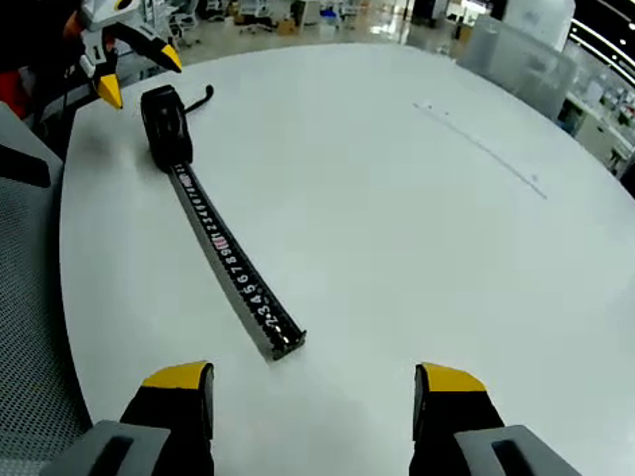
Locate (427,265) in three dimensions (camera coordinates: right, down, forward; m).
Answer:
(0.092, 0.024, 0.226)

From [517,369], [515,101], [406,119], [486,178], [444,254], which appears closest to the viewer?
[517,369]

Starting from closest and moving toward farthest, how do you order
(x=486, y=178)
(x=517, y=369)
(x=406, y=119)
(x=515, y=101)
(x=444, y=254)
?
(x=517, y=369) → (x=444, y=254) → (x=486, y=178) → (x=406, y=119) → (x=515, y=101)

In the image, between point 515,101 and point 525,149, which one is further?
point 515,101

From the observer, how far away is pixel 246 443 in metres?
0.135

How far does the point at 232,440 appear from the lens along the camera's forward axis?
0.135m

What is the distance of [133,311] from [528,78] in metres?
1.260

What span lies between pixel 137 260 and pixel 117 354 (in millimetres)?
82

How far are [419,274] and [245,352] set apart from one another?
145mm

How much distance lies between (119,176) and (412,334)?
33.8cm

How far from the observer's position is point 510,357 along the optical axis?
175 millimetres

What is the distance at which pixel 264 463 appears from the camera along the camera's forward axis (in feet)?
0.421

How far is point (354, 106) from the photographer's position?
393 millimetres

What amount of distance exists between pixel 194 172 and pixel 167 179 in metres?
0.031

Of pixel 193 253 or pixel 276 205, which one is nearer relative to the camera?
pixel 193 253

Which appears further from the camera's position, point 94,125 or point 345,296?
point 94,125

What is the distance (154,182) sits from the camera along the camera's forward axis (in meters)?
0.264

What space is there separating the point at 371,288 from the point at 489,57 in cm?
113.3

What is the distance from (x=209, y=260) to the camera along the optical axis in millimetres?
214

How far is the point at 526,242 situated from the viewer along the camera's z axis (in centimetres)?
25.1

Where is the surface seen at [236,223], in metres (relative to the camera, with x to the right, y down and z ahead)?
(-0.070, -0.012, 0.238)

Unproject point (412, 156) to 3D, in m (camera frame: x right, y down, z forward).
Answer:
(0.115, -0.098, 0.322)

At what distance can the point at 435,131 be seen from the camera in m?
0.371
